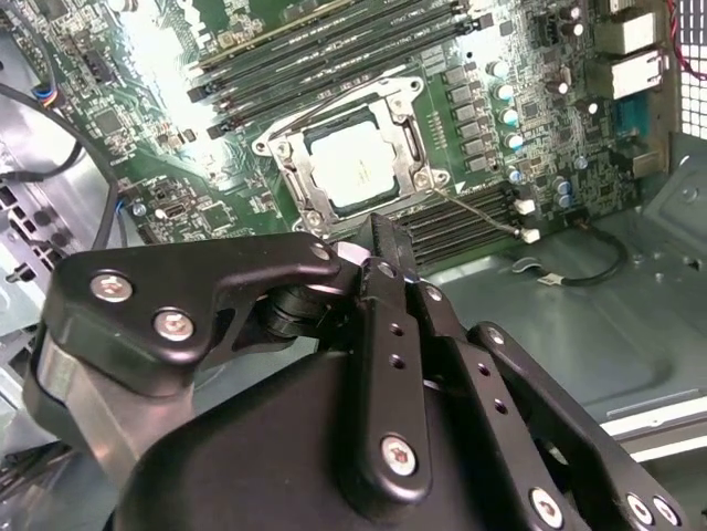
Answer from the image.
1. Between the spot at (369, 159) and the spot at (61, 309), what's the distance? Give it in inches.
8.2
2. Between the spot at (204, 163) and the spot at (373, 120), what's the distance? Give it in inches.
4.1
3. Give the depth of the spot at (681, 319) relative to the camera. Give it in inches.
7.8
